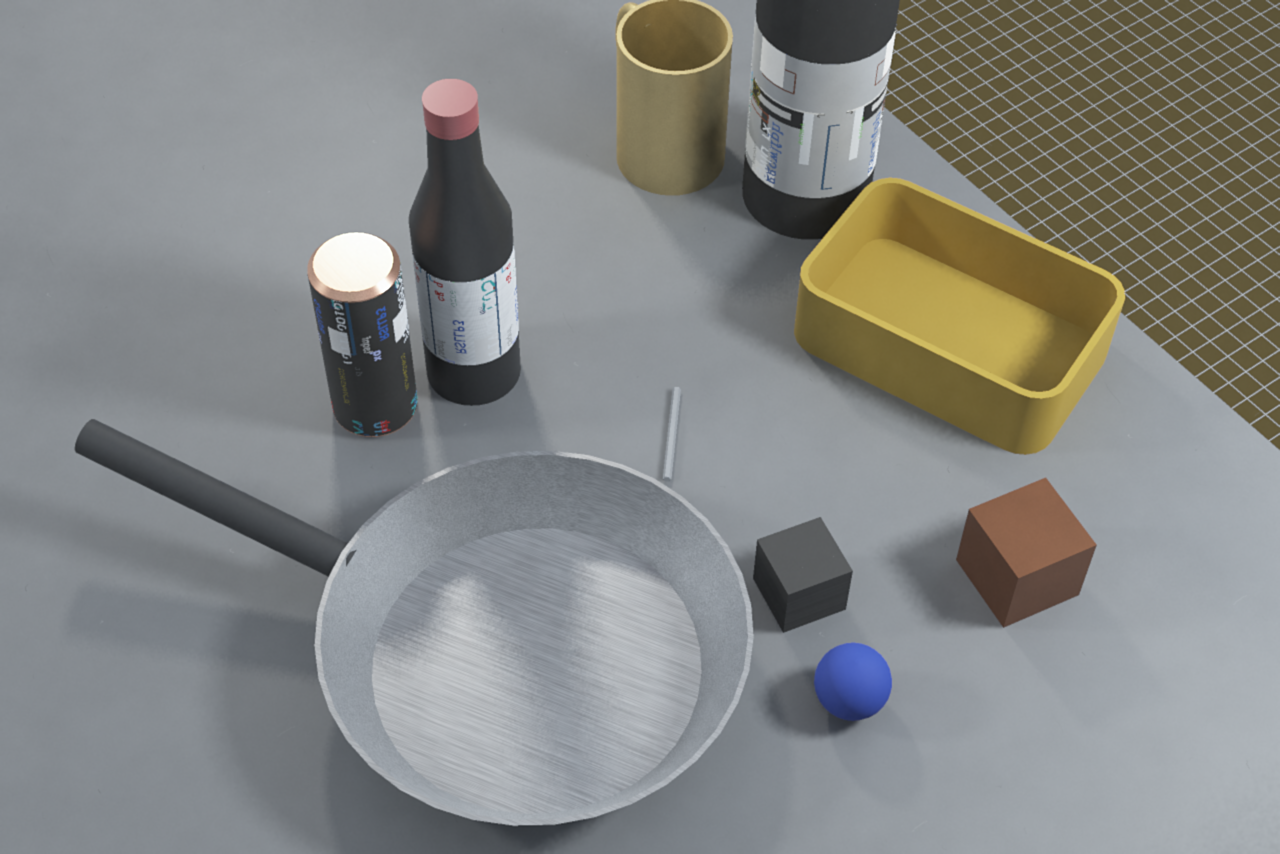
Query: Compute the depth of the bin at (960,310) in camera coordinates.
A. 126 centimeters B. 71 centimeters
Result: A
Query: Which is nearer in depth, pixel (742,76) or pixel (798,564)?
A. pixel (742,76) B. pixel (798,564)
Result: B
Query: Distance from the block at (1025,552) to the ball at (853,681)?
A. 13 centimeters B. 18 centimeters
Result: A
